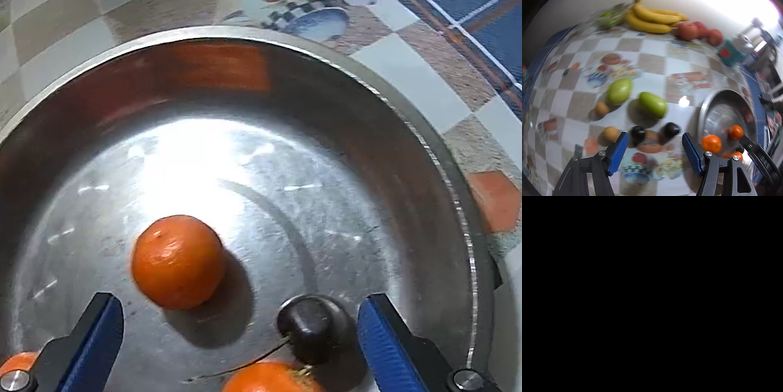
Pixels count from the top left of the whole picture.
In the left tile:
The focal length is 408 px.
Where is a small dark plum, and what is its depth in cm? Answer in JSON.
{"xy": [309, 324], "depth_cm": 13.4}
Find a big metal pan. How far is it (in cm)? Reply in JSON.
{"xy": [446, 166], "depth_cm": 13.2}
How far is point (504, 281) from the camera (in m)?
0.142
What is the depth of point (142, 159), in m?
0.195
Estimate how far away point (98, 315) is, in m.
0.098
